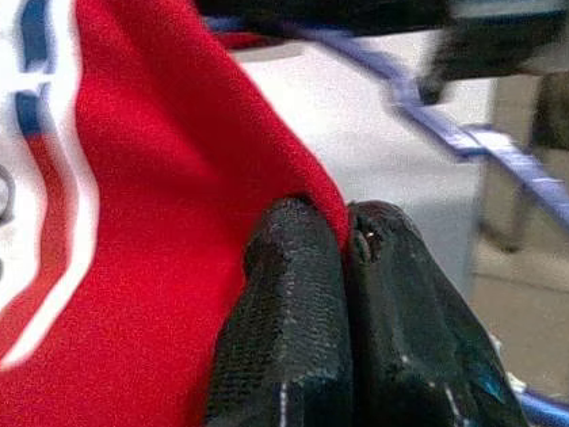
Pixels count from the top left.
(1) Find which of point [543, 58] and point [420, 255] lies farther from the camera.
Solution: Point [543, 58]
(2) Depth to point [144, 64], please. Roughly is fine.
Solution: About 130 mm
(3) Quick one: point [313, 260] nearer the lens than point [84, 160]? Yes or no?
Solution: Yes
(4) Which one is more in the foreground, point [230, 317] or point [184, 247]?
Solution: Point [230, 317]
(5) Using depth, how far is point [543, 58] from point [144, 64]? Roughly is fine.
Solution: About 110 mm
